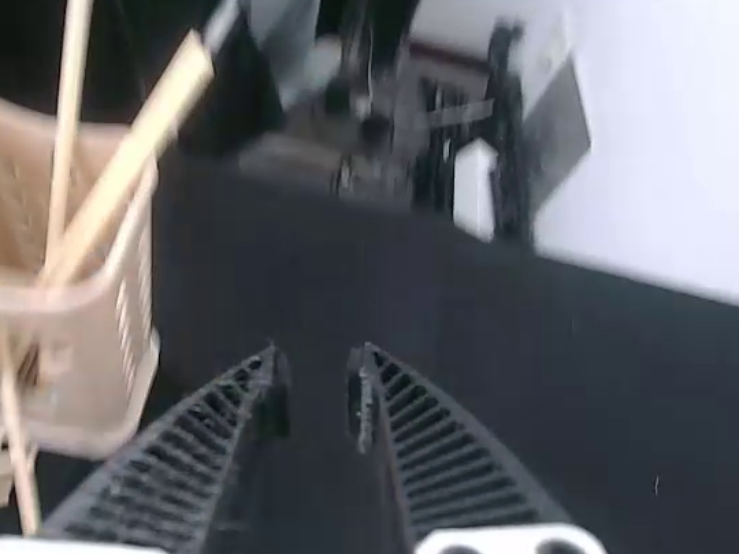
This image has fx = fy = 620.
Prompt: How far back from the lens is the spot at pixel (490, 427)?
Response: approx. 0.375 m

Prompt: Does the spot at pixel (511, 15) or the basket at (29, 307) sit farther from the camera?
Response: the spot at pixel (511, 15)

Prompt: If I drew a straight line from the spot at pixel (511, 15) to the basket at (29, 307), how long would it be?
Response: approx. 0.994 m

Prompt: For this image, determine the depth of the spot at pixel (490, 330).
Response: approx. 0.408 m

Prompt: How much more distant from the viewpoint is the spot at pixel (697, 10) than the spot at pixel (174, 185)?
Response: approx. 0.331 m

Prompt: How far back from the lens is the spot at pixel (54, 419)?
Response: approx. 0.305 m

